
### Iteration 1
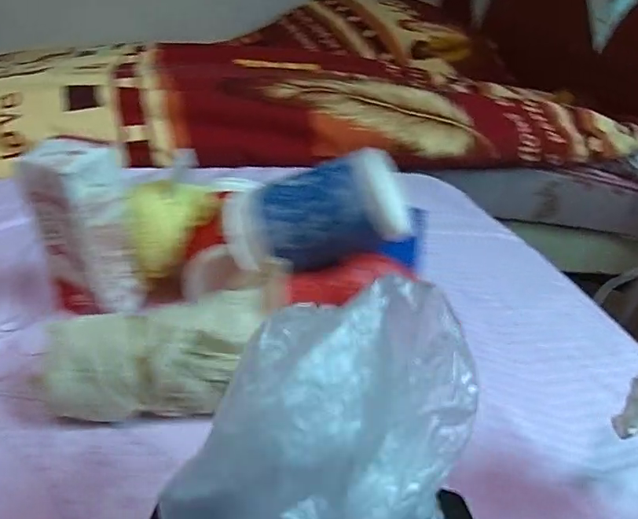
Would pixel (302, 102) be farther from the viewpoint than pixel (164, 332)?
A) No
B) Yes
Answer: B
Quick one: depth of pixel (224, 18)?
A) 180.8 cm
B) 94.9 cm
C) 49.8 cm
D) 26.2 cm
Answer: A
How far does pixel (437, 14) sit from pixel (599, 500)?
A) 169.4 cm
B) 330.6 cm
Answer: A

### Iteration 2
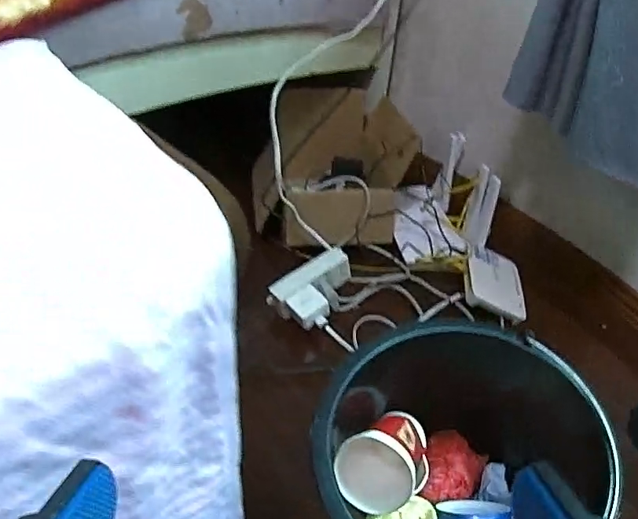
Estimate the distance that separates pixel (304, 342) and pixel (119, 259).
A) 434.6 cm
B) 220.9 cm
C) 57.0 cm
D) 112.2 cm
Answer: C
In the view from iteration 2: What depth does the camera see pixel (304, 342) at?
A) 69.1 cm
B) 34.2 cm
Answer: A
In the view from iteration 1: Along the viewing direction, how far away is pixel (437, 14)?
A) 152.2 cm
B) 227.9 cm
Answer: A
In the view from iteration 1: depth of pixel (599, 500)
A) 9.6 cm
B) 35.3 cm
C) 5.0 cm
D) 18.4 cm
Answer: D
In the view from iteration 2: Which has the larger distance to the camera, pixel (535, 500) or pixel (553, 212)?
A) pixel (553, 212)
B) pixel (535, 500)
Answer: A
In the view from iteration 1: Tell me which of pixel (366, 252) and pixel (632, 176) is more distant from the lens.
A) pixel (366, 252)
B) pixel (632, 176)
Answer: B
